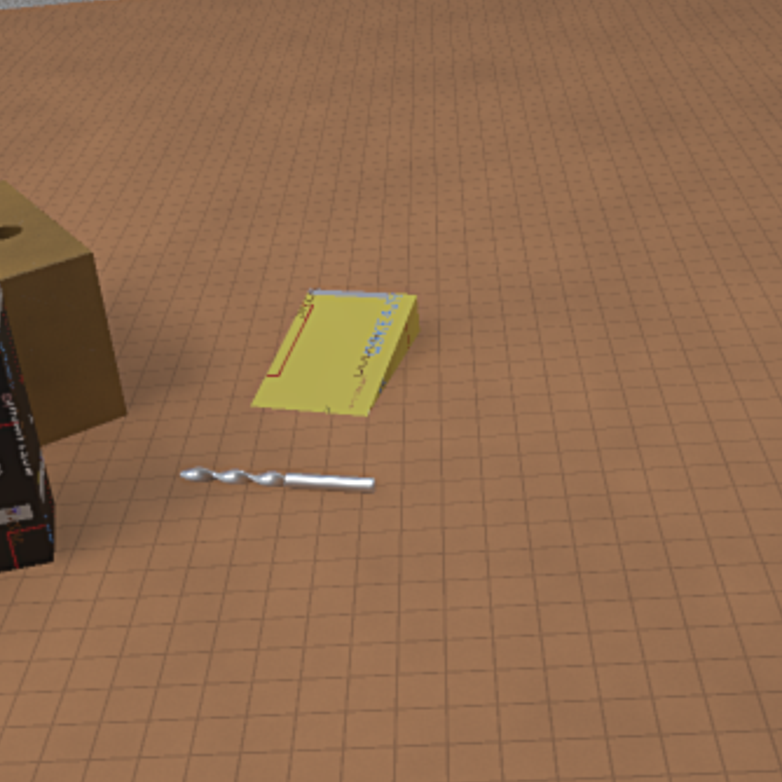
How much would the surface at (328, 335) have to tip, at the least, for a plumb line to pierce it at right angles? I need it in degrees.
14°.

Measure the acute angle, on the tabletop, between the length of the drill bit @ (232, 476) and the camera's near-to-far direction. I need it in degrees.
73°.

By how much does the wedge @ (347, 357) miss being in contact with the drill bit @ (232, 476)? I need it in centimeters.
3.9 cm.

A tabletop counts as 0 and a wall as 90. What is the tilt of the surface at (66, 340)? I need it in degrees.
90°.

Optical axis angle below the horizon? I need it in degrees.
29°.

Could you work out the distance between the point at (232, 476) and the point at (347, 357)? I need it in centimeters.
7.1 cm.

